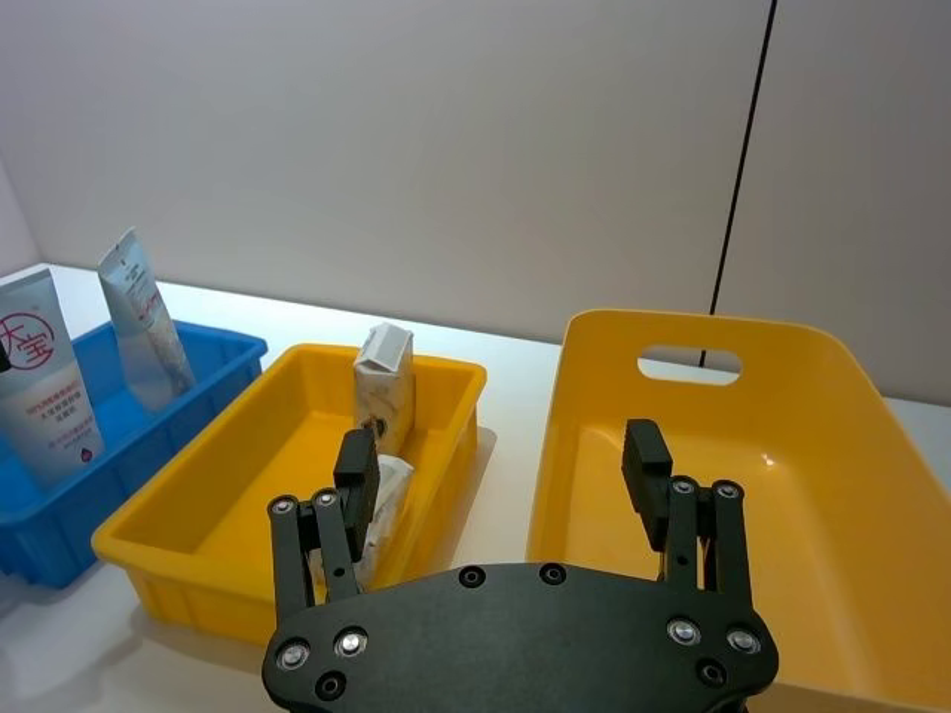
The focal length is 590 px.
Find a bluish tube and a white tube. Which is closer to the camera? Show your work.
Bluish tube: at (144, 321), depth: about 44.8 cm
White tube: at (37, 394), depth: about 38.2 cm
Depths: 38.2 < 44.8
Closer to the camera: white tube
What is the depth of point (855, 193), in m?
0.492
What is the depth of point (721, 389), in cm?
47.6
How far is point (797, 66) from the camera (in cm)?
45.5
